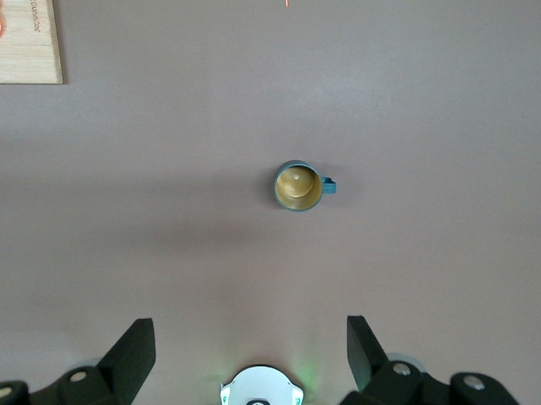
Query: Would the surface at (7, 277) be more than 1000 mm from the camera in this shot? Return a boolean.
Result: false
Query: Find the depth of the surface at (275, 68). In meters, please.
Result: about 0.58 m
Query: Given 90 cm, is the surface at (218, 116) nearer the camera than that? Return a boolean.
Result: true
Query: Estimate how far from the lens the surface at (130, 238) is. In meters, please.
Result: about 0.67 m
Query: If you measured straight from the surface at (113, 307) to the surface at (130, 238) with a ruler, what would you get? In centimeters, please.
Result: about 17 cm
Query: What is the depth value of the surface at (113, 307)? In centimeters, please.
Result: about 71 cm
